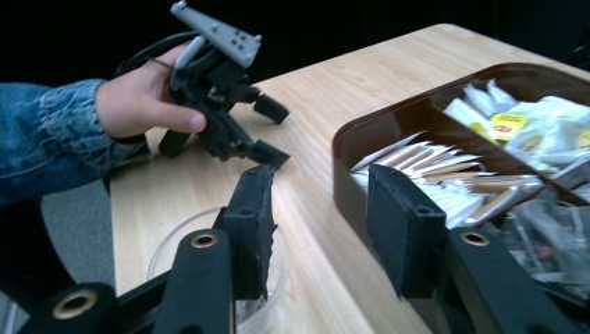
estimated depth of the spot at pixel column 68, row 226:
1.10 m
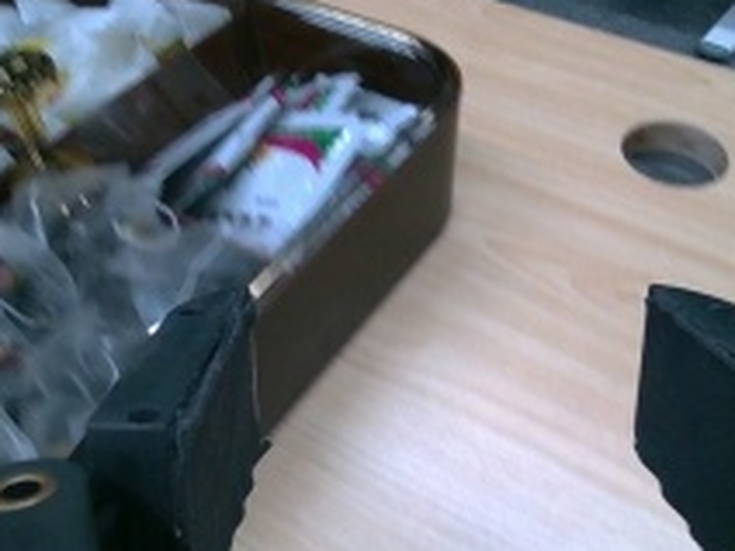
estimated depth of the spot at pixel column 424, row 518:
0.24 m
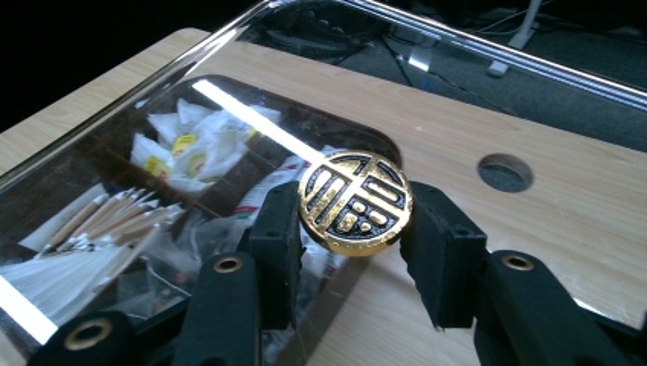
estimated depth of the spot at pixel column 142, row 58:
0.51 m
